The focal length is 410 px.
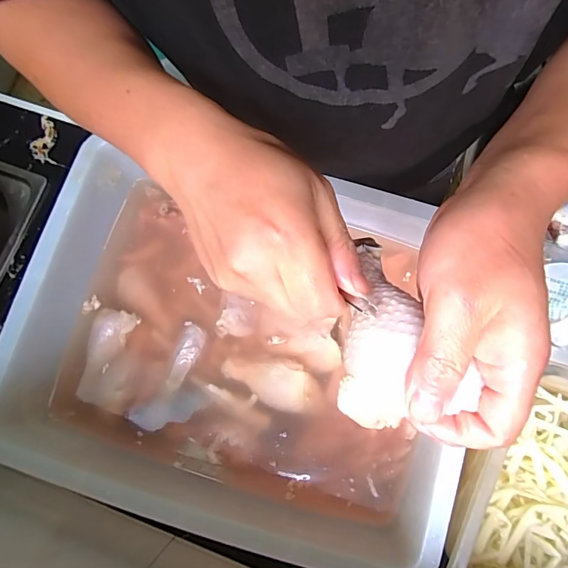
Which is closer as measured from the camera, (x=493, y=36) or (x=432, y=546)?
(x=493, y=36)

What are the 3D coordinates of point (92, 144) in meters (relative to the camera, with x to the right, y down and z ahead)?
(-0.226, -0.166, 0.506)

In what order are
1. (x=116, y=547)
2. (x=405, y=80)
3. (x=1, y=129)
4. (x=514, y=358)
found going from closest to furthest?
(x=514, y=358), (x=405, y=80), (x=116, y=547), (x=1, y=129)

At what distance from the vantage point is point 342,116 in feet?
1.027

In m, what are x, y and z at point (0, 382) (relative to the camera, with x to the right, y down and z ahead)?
(-0.299, 0.104, 0.466)

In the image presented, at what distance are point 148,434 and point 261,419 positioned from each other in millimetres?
139

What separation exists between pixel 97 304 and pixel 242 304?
0.187 meters

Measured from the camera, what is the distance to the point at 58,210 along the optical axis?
1.622 ft

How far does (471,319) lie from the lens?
17.0 centimetres

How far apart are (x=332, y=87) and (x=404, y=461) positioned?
0.405m

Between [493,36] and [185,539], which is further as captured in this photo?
[185,539]

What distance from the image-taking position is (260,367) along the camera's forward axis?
0.517m

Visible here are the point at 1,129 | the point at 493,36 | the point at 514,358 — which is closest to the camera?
the point at 514,358

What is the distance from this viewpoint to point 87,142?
50.8cm

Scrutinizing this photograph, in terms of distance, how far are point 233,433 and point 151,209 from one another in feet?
1.043

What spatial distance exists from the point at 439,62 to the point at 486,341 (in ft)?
0.606

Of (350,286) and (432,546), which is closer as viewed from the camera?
(350,286)

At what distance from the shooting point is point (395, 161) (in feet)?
1.278

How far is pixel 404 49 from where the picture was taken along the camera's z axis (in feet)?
0.823

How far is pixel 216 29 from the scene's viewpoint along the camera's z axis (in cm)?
24.8

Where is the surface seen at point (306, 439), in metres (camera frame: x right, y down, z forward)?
(0.029, 0.191, 0.511)

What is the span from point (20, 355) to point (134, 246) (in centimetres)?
18.3

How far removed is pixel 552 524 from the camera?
425 millimetres
